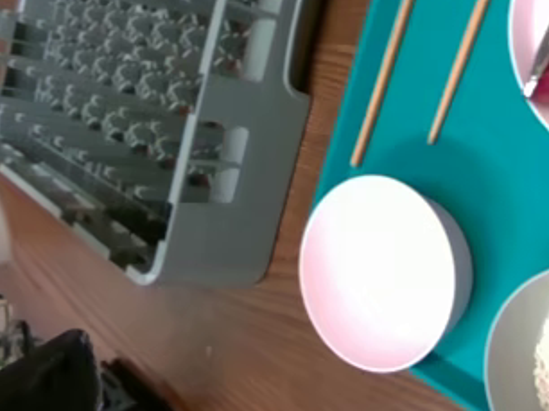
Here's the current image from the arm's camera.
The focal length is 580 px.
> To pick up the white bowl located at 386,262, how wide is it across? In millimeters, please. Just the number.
116
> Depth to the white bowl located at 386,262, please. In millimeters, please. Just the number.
385
